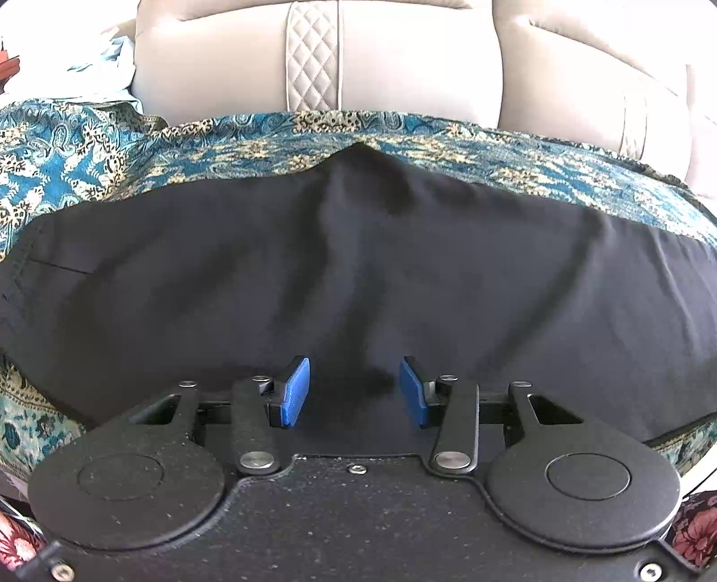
Q1. Point <470, 224> is how far from the camera?
A1. 238 millimeters.

Q2. Estimate depth: point <442, 548>.
A2. 38 millimeters.

Q3. distance from camera to point <554, 118>?
A3. 491 millimeters.

Q4. In terms of depth, which comes first from the camera: point <303, 200> or point <238, 11>?
A4. Point <303, 200>.

Q5. What's the camera's distance to point <345, 39>?
A5. 421 millimeters.

Q6. the depth at point <485, 385>?
A6. 166 millimeters.

Q7. If I drew a straight line from point <303, 200> to point <554, 118>, how long would it be?
A7. 537 millimeters.

